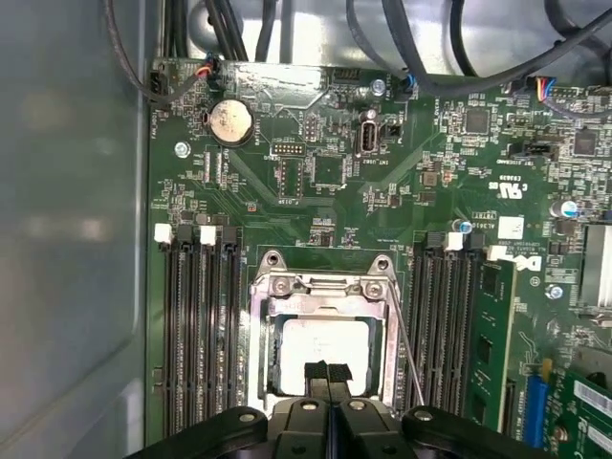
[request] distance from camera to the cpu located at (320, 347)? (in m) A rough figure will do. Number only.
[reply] 0.19
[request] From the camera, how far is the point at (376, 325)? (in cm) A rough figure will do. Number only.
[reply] 19
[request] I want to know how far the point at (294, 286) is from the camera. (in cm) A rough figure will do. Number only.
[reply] 19
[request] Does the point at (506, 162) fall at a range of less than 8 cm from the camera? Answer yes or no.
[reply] no
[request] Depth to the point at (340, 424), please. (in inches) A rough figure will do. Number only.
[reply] 4
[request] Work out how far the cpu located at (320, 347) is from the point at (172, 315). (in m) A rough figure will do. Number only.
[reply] 0.08
